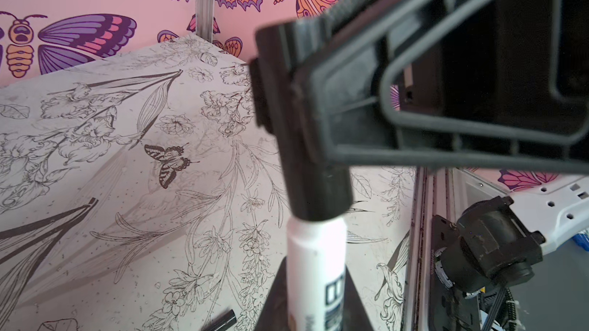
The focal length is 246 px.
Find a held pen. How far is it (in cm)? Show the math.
Pixel: (318, 270)
Edge pixels: (286, 285), (345, 285)
Size in pixels = 345 - 286 = 59 px
Real size ~ 1.4 cm
Distance from the camera = focal length * real size / size in pixels = 246 * 1.4 / 59 = 5.8 cm
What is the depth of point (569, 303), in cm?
42.8
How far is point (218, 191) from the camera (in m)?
0.385
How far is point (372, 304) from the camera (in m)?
0.336
